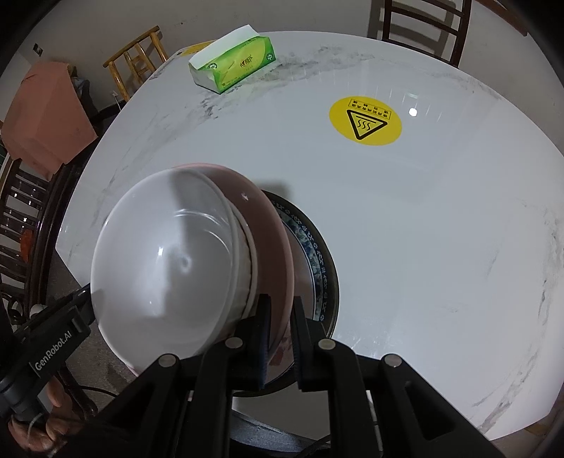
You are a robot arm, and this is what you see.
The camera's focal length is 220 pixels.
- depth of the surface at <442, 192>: 0.19 metres
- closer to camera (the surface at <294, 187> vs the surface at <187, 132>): the surface at <294, 187>
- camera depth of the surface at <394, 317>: 0.17 metres
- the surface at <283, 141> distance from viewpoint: 0.24 metres
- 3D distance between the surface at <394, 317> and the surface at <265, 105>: 0.31 metres
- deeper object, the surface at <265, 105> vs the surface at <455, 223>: the surface at <265, 105>
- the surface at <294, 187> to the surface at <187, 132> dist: 0.20 metres
